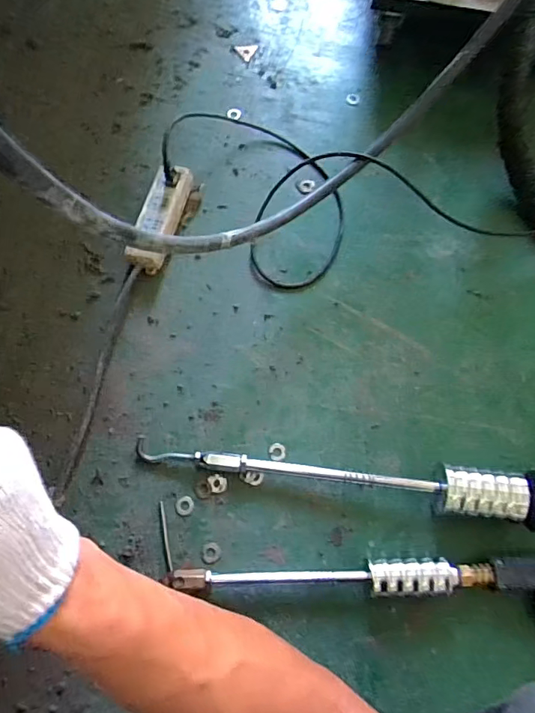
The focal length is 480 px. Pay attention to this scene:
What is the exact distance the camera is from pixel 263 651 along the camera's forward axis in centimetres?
31.3

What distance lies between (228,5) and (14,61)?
0.410 metres

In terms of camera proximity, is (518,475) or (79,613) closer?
(79,613)

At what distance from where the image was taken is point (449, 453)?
0.688 metres

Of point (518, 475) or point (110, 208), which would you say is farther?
point (110, 208)

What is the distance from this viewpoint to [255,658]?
0.306 metres

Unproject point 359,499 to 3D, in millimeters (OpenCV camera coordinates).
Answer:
(123, 192, 651)

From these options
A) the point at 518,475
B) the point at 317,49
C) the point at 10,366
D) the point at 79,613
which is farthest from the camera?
the point at 317,49

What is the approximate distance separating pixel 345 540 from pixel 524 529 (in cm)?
22.0

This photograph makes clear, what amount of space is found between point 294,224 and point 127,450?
0.441 meters

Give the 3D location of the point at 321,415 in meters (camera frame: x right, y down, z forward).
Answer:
(0.078, 0.085, 0.696)

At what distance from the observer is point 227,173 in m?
0.813

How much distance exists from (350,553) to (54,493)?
15.63 inches

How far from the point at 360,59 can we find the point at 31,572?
96.2cm

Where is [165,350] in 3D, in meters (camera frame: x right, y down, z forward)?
(-0.152, -0.009, 0.720)

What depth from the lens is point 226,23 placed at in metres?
0.913

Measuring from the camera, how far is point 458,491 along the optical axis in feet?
1.950

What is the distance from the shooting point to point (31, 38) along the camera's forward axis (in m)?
0.878

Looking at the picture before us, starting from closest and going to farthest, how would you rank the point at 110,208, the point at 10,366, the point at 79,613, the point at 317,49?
the point at 79,613
the point at 10,366
the point at 110,208
the point at 317,49

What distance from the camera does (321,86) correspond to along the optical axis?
2.837 feet

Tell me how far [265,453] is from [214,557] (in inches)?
5.86

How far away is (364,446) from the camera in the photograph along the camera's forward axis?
0.682 metres

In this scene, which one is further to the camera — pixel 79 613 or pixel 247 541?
pixel 247 541
